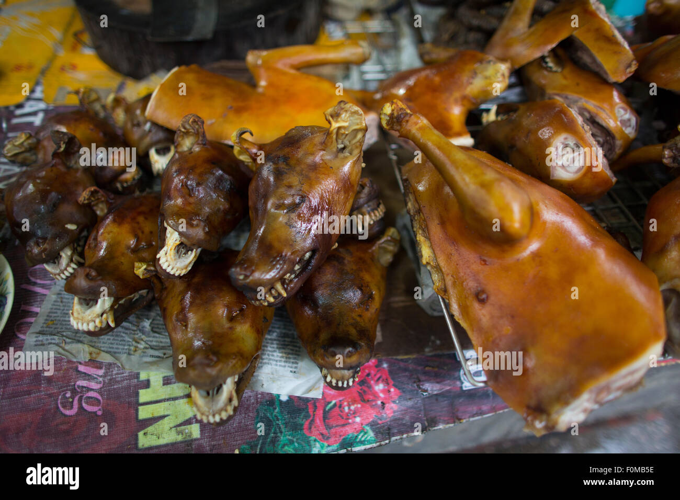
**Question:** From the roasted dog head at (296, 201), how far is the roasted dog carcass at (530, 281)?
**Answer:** 22.6 centimeters

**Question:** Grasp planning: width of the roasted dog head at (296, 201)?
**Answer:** 12.7 centimeters

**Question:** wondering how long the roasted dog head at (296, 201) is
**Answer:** 20.8 centimeters

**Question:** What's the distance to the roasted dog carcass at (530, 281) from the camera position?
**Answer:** 44.2 centimeters

